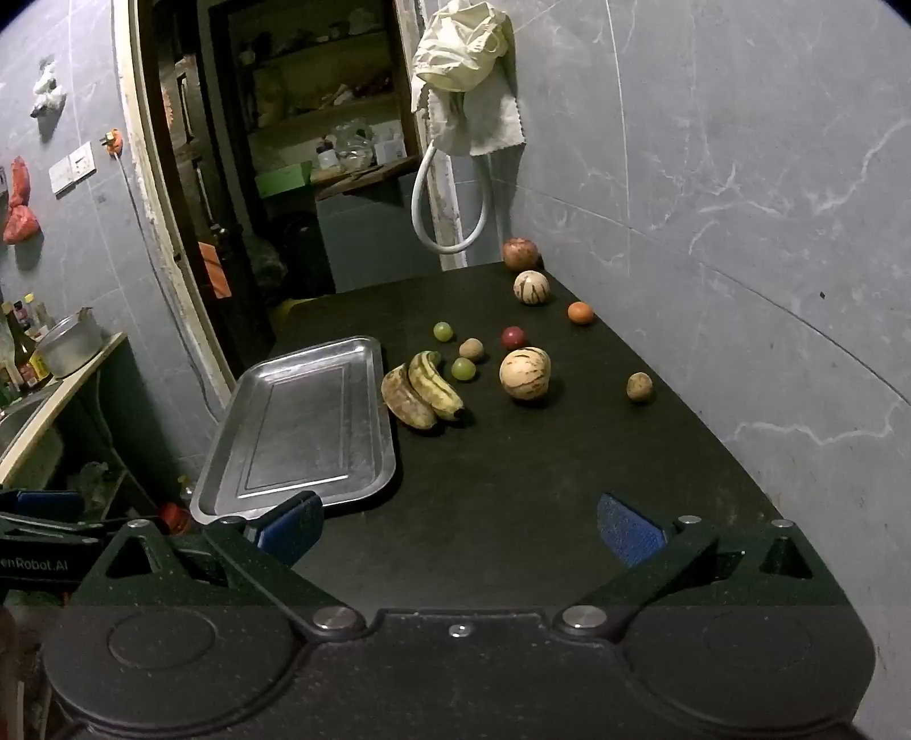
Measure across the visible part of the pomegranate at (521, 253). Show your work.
True size ≈ 6.7 cm
Opposite edges: (502, 256), (539, 252)
Apparent size = √((539 − 502)² + (256 − 252)²) = 37 px
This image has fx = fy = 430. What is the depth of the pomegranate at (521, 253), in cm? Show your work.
Depth = focal length × true size ÷ apparent size = 430 × 6.7 ÷ 37 = 77.9 cm
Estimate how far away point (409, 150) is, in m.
1.917
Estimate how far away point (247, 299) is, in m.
1.647
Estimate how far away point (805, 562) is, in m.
0.060
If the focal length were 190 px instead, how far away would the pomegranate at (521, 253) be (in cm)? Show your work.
Depth = focal length × true size ÷ apparent size = 190 × 6.7 ÷ 37 = 34.4 cm
